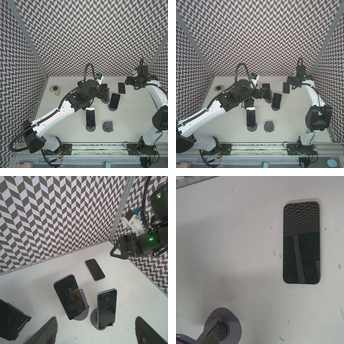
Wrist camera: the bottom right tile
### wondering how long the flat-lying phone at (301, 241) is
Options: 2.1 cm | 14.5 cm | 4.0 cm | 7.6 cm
14.5 cm

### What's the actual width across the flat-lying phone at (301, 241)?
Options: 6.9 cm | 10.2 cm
6.9 cm

